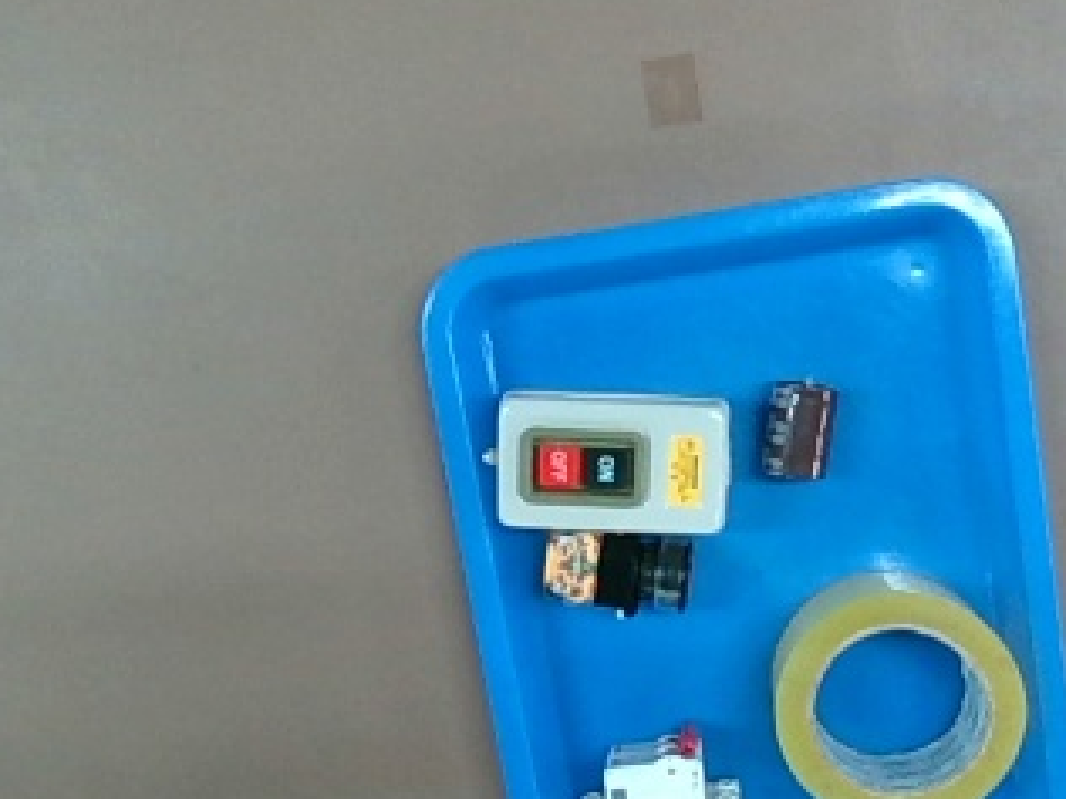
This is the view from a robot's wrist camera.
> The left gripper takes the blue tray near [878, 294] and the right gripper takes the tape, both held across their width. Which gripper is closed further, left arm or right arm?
right arm
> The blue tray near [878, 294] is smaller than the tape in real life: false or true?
false
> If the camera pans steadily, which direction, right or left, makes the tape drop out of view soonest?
left
